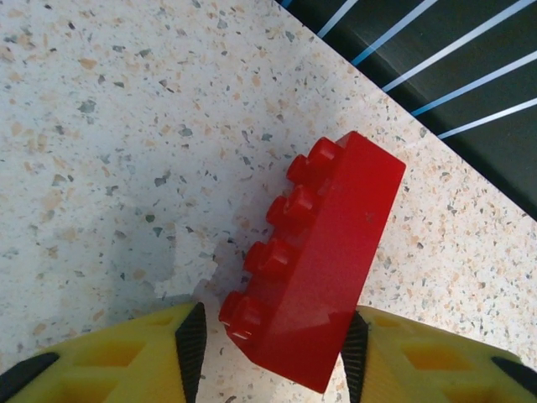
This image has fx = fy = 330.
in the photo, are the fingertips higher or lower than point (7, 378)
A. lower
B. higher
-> B.
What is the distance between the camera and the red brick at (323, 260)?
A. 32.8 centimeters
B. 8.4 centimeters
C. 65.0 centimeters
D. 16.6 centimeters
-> B.
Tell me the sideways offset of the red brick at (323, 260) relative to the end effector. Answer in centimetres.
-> Right by 1.3 centimeters.
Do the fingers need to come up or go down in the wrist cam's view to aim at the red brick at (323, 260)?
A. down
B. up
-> B.
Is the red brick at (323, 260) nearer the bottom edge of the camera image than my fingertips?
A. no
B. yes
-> A.
